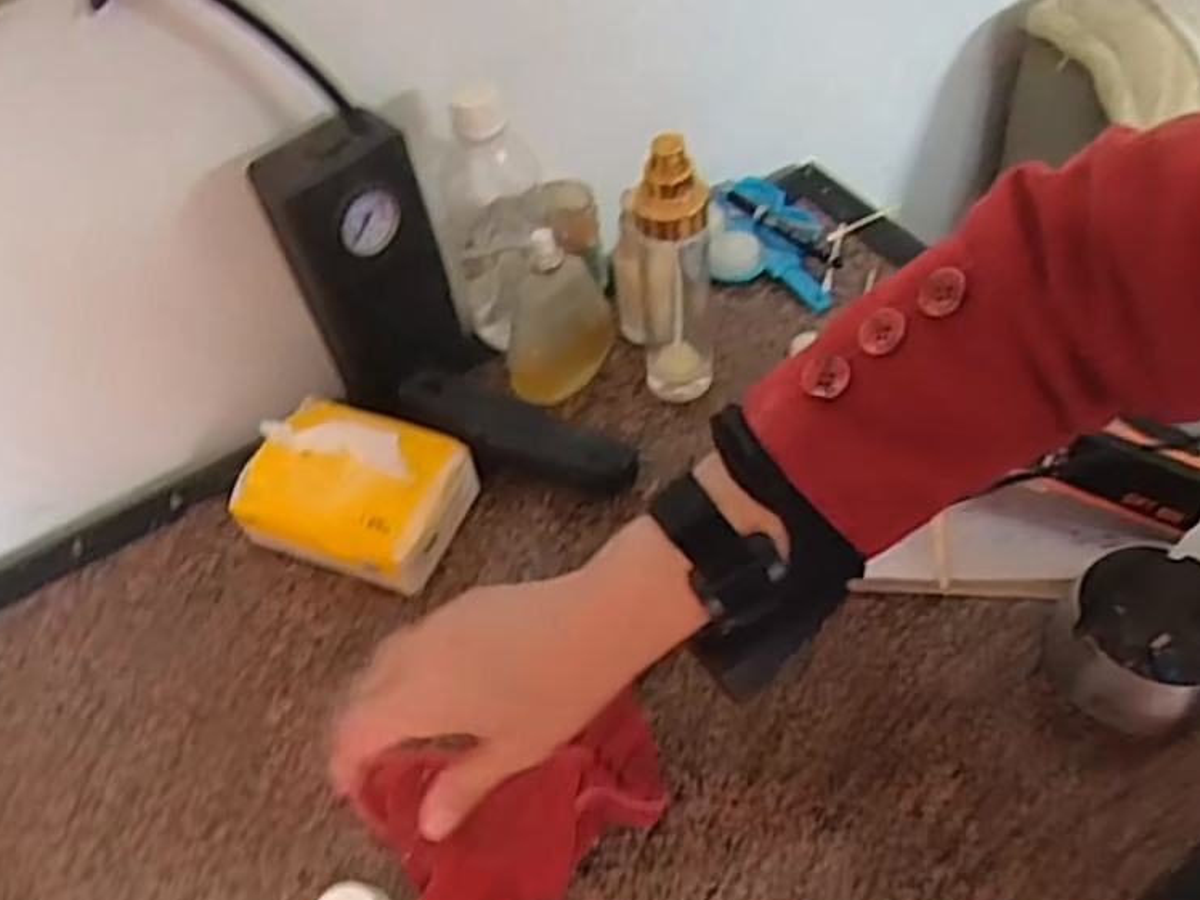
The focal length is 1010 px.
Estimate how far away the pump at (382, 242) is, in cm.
61.3
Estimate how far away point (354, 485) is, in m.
0.565
